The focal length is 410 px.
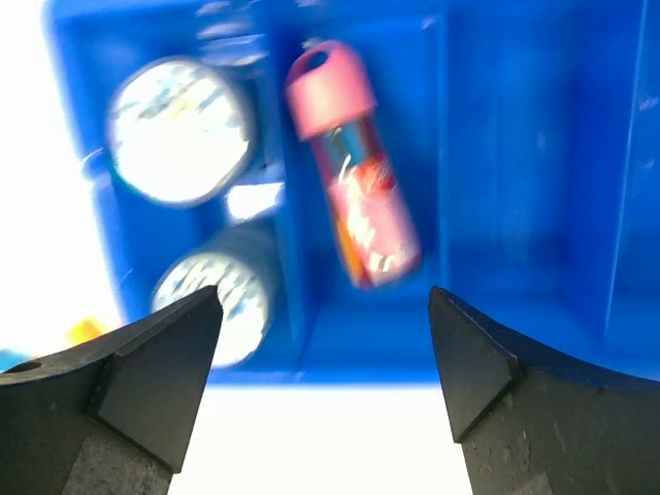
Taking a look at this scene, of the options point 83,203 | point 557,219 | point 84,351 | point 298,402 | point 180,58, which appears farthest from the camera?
point 298,402

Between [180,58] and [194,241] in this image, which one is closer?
[180,58]

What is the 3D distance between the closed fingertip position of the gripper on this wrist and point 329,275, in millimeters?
133

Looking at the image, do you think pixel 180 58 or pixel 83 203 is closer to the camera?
pixel 180 58

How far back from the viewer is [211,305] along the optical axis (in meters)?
0.139

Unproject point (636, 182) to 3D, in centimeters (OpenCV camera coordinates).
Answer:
(18.3, -3.8, 24.5)

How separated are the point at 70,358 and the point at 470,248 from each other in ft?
0.776

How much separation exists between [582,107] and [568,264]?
0.094 meters

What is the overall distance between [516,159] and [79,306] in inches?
13.35

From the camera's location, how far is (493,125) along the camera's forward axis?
24.5 centimetres

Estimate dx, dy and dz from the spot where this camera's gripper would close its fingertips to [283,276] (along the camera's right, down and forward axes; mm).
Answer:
(-26, -1, 84)

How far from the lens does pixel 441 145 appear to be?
0.820ft

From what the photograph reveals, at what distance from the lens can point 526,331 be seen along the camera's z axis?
0.749ft

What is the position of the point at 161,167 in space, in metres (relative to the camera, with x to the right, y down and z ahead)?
(-0.087, -0.038, 0.197)

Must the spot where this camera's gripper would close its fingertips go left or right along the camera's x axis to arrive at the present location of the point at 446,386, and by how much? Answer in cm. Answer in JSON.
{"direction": "right", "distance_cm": 3.9}

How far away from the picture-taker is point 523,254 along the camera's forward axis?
26.6 centimetres

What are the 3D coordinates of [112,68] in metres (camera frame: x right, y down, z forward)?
(-0.112, -0.087, 0.199)

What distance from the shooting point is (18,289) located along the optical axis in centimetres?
32.0

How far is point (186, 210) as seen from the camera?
261 mm

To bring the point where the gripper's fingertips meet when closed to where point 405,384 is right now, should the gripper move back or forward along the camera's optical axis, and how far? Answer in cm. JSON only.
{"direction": "forward", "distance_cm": 6.0}

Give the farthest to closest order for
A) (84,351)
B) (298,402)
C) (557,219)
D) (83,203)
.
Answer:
(298,402) > (83,203) > (557,219) > (84,351)

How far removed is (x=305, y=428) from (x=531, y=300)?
7.99 inches

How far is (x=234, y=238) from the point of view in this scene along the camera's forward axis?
23.3cm

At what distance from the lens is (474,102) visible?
24.2 centimetres

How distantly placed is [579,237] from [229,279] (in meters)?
0.203

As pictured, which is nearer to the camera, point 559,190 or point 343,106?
point 343,106

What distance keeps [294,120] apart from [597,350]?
0.203 m
